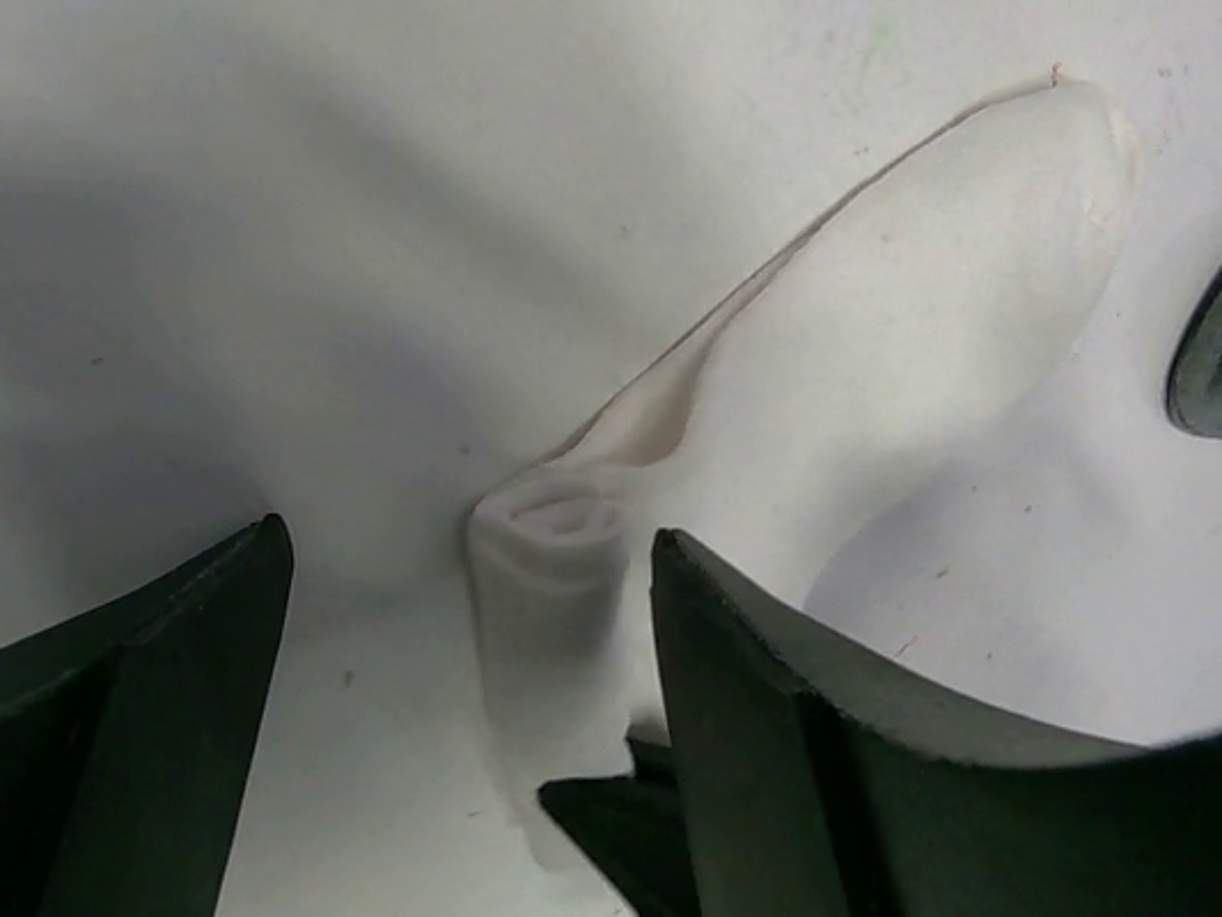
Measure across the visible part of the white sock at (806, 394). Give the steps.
Real span ≈ 21.0 cm
Opposite edges: (489, 714), (1103, 96)
Span in the image = √((1103 − 489)² + (714 − 96)²) = 871 px
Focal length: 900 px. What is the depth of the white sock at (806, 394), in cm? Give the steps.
Depth = focal length × real span ÷ span in the image = 900 × 21.0 ÷ 871 = 21.7 cm
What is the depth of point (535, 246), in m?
0.15
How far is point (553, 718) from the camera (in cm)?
19.4
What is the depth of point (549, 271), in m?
0.16
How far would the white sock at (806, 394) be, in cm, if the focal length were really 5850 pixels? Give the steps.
Depth = focal length × real span ÷ span in the image = 5850 × 21.0 ÷ 871 = 141.0 cm
